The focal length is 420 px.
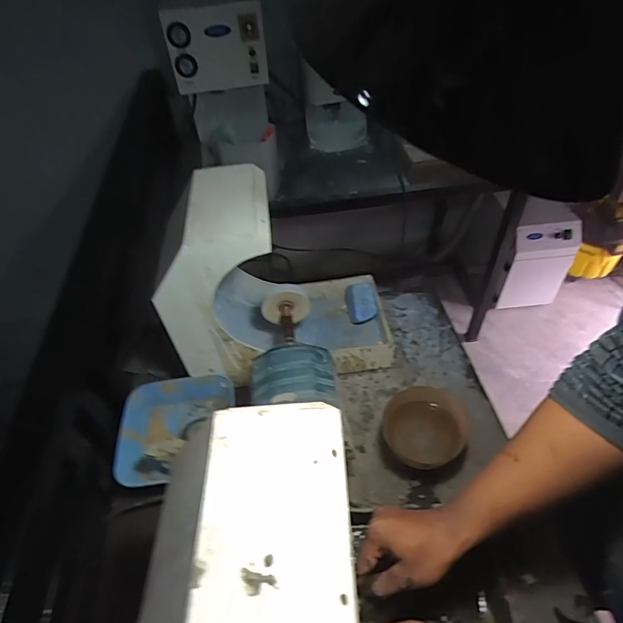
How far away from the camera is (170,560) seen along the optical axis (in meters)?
0.330

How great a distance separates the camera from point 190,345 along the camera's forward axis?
66.3 centimetres

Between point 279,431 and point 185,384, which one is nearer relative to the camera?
point 279,431

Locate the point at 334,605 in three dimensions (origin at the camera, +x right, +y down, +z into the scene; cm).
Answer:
(1.5, 19.1, 27.3)

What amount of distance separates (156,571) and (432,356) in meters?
0.577

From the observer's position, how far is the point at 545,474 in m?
0.405

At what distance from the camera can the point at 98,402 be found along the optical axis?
0.663m

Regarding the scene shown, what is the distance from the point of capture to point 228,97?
117.4 cm

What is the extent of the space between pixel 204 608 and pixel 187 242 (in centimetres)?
38.6

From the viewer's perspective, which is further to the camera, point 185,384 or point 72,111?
point 72,111

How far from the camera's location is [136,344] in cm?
86.3

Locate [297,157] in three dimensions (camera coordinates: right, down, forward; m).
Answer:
(-0.040, -0.444, 1.209)

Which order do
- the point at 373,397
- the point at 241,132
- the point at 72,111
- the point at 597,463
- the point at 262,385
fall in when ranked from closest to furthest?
the point at 597,463 → the point at 262,385 → the point at 373,397 → the point at 72,111 → the point at 241,132

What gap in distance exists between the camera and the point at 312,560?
0.954ft

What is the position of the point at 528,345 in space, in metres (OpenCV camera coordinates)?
(0.842, 0.131, 1.629)

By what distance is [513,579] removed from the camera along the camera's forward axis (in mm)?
542

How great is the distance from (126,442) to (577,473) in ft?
2.039

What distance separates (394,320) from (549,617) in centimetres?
50.8

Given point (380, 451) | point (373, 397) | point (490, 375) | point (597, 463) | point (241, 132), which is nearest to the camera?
point (597, 463)

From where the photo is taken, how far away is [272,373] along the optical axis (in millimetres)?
568

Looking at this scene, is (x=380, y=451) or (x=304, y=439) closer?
(x=304, y=439)

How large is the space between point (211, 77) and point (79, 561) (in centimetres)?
107.6

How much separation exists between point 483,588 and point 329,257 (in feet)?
5.143
